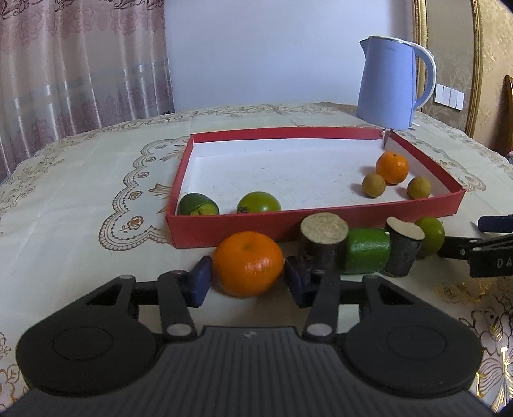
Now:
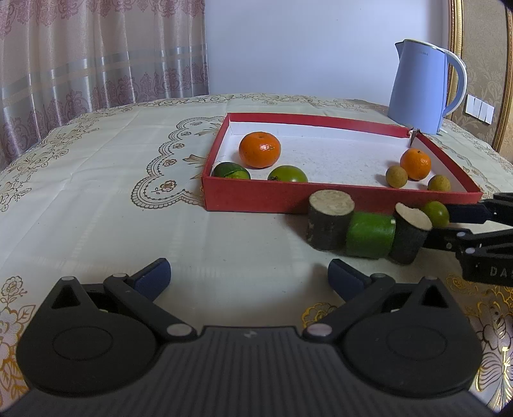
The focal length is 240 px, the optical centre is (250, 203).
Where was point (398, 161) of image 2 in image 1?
[373, 166]
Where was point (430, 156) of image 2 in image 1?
[406, 157]
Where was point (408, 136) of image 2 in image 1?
[381, 137]
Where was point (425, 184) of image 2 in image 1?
[405, 188]
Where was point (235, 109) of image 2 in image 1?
[200, 128]
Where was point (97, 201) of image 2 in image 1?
[66, 245]
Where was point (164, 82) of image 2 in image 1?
[129, 102]
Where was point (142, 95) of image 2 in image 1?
[107, 117]
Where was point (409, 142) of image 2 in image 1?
[383, 143]
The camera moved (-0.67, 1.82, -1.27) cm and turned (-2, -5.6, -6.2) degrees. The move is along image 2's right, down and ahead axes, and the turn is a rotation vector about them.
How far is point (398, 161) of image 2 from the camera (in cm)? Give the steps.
In image 1: (373, 166)
Lens distortion: too large to triangulate
Depth ≈ 29.6 cm
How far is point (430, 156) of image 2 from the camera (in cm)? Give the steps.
In image 1: (406, 157)
Lens distortion: too large to triangulate
Depth ≈ 28.6 cm
